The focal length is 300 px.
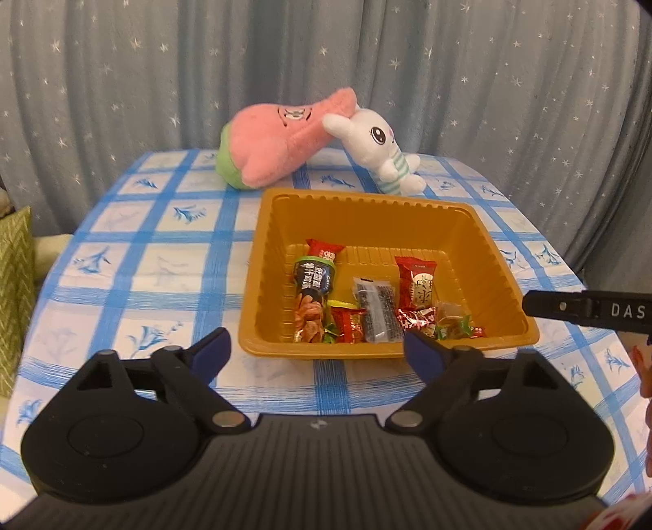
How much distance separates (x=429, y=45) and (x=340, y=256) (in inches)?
20.54

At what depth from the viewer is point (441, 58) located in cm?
59.4

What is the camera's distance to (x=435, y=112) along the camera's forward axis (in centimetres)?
69.6

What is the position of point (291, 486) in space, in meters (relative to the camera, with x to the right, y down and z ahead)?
(-0.004, 0.040, 0.042)

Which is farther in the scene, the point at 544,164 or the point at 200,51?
the point at 544,164

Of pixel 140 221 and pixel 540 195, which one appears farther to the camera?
pixel 540 195

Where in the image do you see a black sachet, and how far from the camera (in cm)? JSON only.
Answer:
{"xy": [375, 312], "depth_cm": 28.9}

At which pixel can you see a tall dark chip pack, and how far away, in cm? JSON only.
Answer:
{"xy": [312, 294], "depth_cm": 29.7}

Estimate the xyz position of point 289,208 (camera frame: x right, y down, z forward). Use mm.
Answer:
(-34, -59, 358)

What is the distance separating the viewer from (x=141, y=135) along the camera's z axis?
2.004 ft

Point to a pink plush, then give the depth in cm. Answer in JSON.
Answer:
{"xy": [281, 143], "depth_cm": 42.5}

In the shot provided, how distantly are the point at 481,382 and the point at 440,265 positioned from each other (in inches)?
12.72

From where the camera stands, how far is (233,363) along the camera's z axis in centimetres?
26.1

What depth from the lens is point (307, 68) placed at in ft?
1.79

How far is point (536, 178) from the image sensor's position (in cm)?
88.6

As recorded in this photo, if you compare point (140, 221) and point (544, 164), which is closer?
point (140, 221)

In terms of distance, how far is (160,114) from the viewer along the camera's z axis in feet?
1.91

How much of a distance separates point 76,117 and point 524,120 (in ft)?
3.98

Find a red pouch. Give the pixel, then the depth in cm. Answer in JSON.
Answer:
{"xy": [417, 281], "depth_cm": 30.3}

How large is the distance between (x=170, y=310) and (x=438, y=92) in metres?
0.76

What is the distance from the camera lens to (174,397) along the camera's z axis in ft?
0.22

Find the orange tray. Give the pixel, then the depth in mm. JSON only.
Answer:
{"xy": [253, 261], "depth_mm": 269}

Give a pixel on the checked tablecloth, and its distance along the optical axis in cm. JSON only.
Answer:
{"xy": [163, 265], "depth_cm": 34.1}
